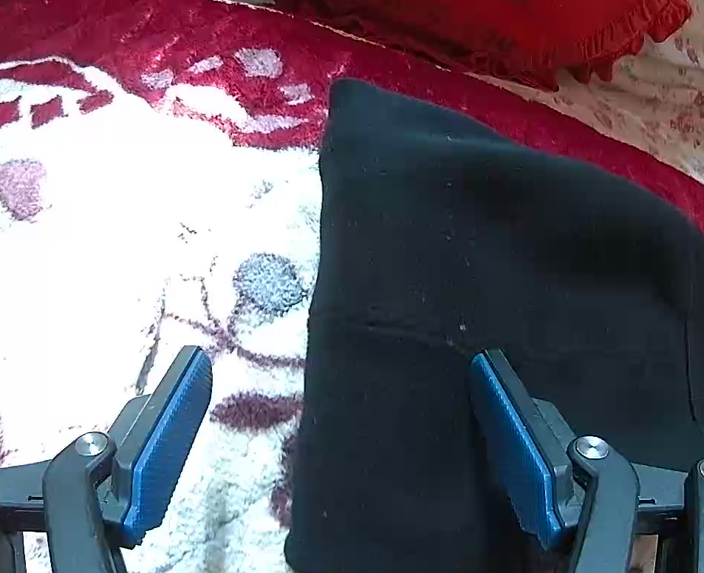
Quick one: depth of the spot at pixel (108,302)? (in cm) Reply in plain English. Somewhere near 15.7 centimeters.
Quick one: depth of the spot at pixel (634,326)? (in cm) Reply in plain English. Somewhere near 15.3 centimeters.
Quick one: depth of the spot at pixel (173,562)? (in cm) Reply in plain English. Somewhere near 12.9 centimeters.
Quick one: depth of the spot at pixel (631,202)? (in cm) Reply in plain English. Somewhere near 15.4 centimeters.
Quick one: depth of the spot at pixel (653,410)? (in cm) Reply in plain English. Somewhere near 14.4 centimeters.
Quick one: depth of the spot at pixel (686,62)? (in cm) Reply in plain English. Somewhere near 37.3 centimeters.
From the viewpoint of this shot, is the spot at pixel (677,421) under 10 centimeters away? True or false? False.
